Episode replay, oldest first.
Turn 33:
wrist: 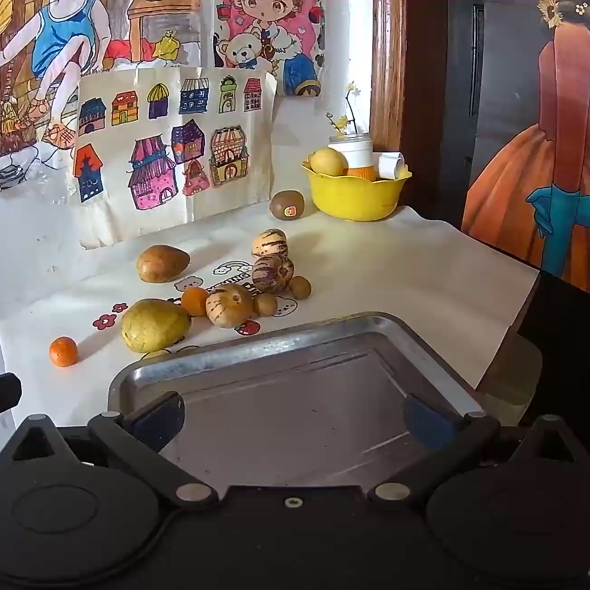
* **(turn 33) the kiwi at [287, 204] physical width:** 6.6 cm
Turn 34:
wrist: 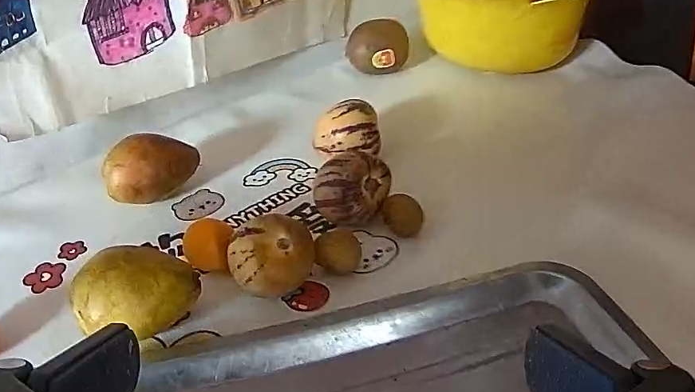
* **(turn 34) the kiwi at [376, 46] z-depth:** 58.5 cm
